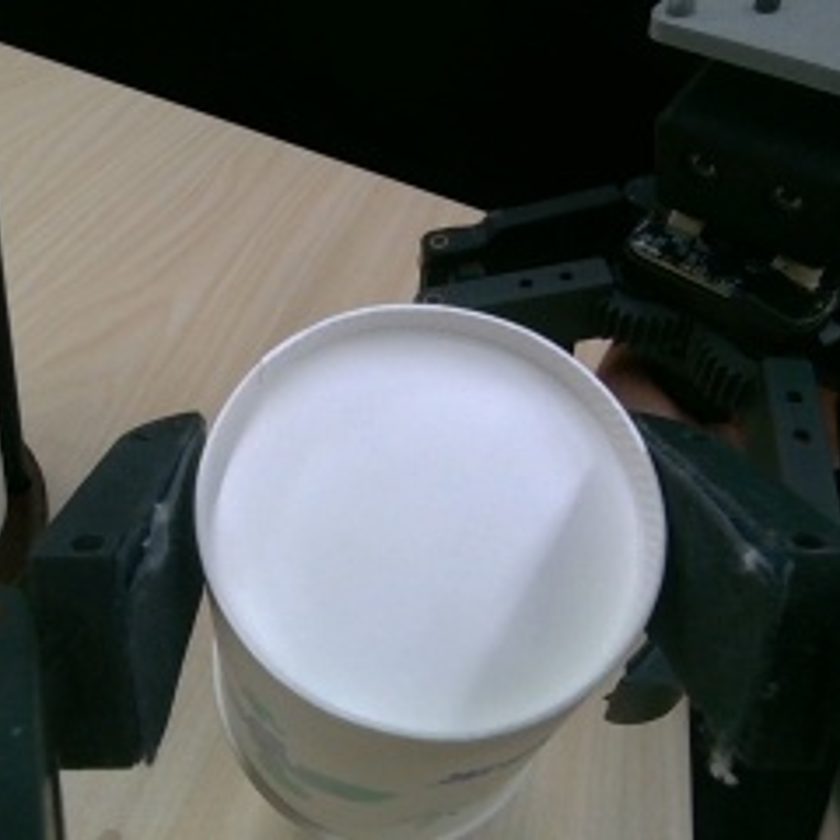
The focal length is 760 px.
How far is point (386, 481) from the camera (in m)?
0.088
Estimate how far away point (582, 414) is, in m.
0.091
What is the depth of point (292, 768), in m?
0.094
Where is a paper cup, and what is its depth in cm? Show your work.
Pixel: (428, 509)
Edge pixels: (208, 570), (659, 570)
Apparent size = 659 − 208 = 451 px
Real size ≈ 4.8 cm
Depth = focal length × real size / apparent size = 760 × 4.8 / 451 = 8.1 cm
